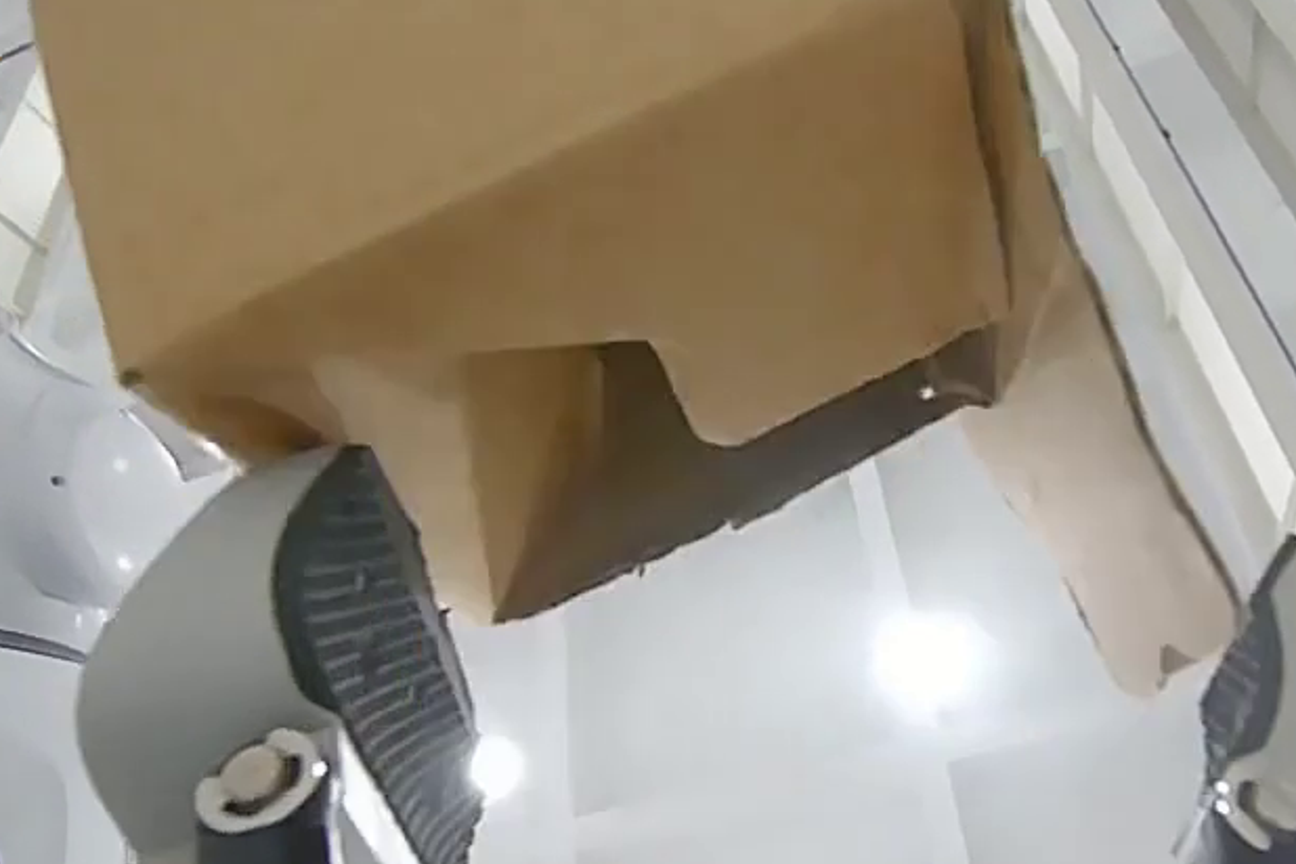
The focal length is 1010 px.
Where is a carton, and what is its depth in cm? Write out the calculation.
Location: (485, 11)
Edge pixels: (89, 259), (1011, 22)
Apparent size = sqrt((1011 - 89)^2 + (259 - 22)^2) = 952 px
Real size: about 8.4 cm
Depth = focal length * real size / apparent size = 1010 * 8.4 / 952 = 8.9 cm
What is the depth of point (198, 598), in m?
0.087
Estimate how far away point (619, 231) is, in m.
0.090
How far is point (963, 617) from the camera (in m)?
5.306
